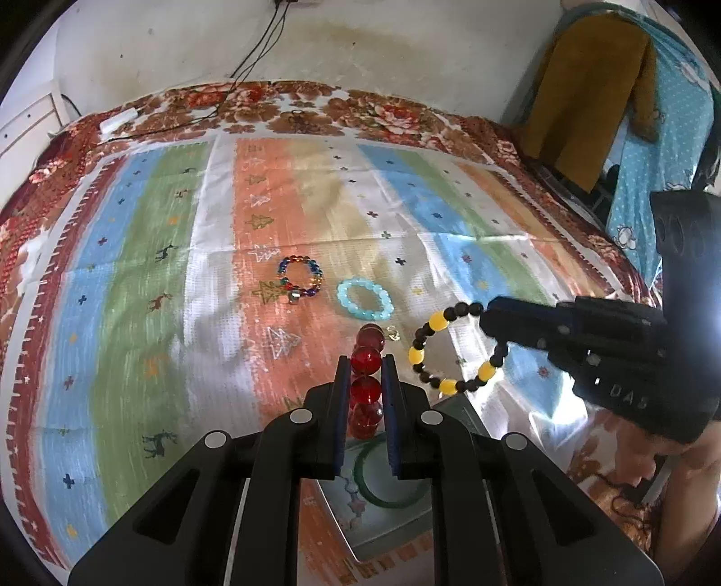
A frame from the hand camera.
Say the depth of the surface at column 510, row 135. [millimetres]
I'd estimate 998 mm.
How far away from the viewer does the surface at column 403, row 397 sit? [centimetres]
Close to 9.0 cm.
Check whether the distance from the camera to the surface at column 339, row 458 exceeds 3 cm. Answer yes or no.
Yes.
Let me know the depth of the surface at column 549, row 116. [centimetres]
Roughly 80.7 cm.
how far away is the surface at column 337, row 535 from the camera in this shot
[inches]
About 6.6 in from the camera.
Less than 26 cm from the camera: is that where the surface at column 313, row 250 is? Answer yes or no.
No.
